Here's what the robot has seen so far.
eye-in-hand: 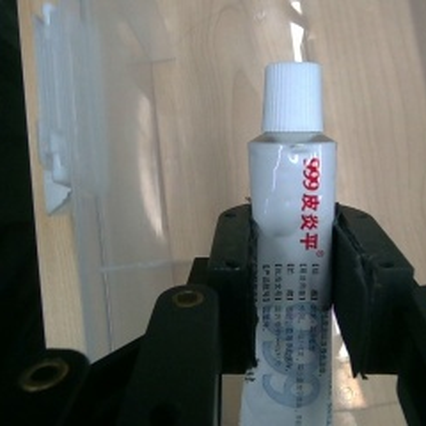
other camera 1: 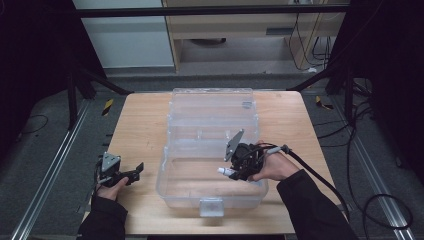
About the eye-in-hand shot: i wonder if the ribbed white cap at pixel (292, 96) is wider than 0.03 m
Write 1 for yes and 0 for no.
0
